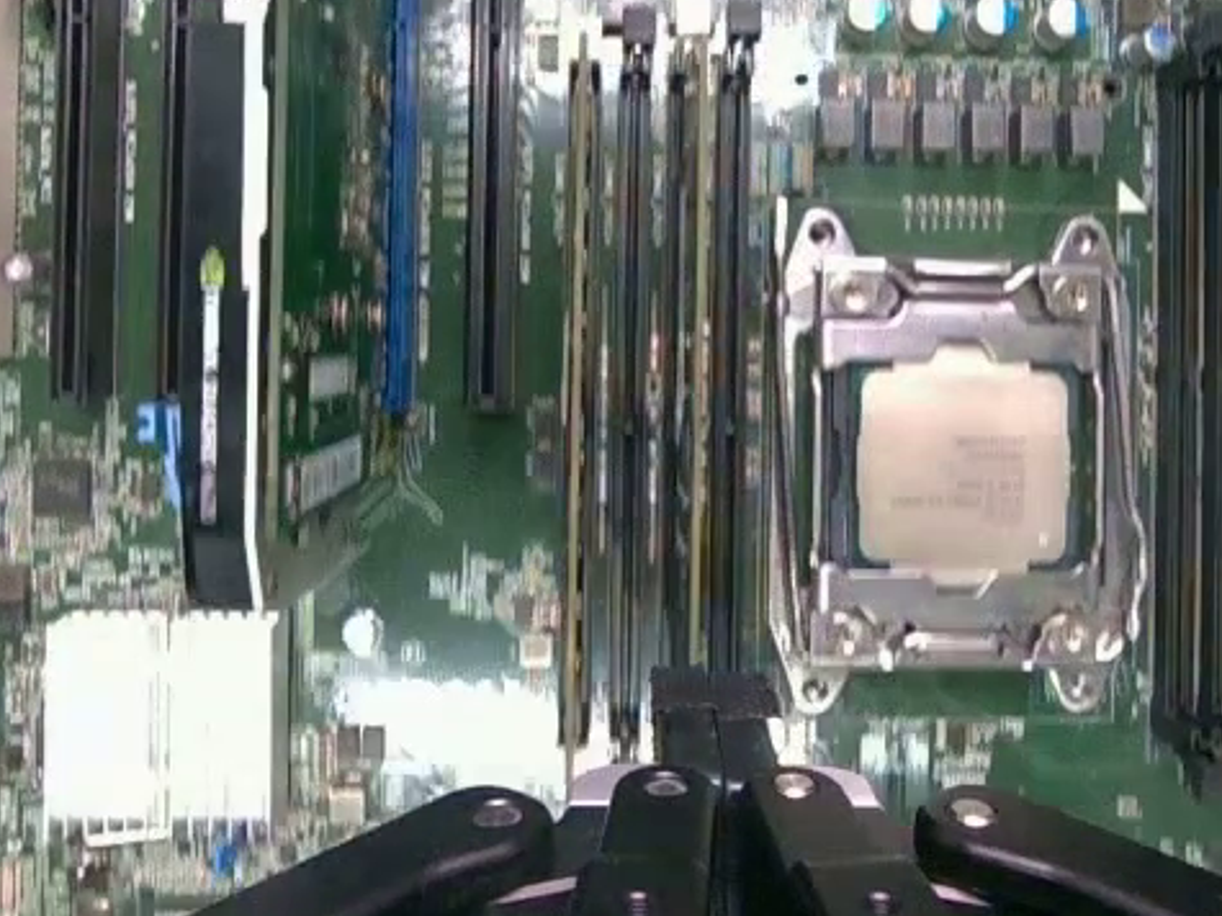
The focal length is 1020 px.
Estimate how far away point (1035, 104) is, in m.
0.21
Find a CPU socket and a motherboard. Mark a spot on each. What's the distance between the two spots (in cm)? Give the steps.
CPU socket: pixel (953, 505), depth ≈ 20.5 cm
Motherboard: pixel (484, 240), depth ≈ 20.7 cm
Offset across the image ≈ 10.9 cm
Depth offset = 20.7 - 20.5 = 0.2 cm
Distance = sqrt(offset across the image^2 + depth offset^2) = sqrt(10.9^2 + 0.2^2) = 10.9 cm
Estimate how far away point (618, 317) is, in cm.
20.9
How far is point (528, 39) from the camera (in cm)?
21.0
